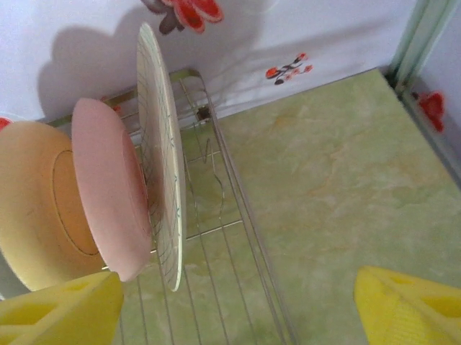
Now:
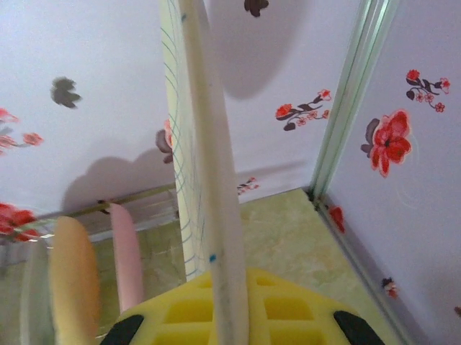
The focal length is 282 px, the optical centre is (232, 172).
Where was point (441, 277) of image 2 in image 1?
out of view
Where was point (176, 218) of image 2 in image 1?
[198, 122]
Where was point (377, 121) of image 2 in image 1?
out of view
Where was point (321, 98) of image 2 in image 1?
out of view
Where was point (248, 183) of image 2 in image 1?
[295, 64]
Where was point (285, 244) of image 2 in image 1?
[350, 149]
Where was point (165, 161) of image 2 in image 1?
[162, 30]
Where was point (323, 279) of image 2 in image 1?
[407, 199]
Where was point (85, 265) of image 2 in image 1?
[55, 187]
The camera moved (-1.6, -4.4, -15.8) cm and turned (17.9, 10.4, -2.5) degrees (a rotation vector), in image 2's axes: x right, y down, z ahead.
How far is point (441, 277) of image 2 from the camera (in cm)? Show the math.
Same point in image 1: out of view, so can't triangulate
Estimated depth ≈ 40.2 cm
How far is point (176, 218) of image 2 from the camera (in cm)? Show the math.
Same point in image 1: (198, 122)
Lens distortion: small
Corrected for the turn = (198, 122) rotated by (-17.9, -10.4, 2.5) degrees = (145, 208)
Shift in x = 145 - 176 = -31 px
Pixels from centre = 145 - 232 = -87 px
Depth = (focal length * move right - pixels from centre * move ahead) / shift = (282 * (-1.6) - (-87) * (-15.8)) / (-31) = (-451.2 - 1374.6) / (-31) = -1825.8 / (-31) = 58.9 cm
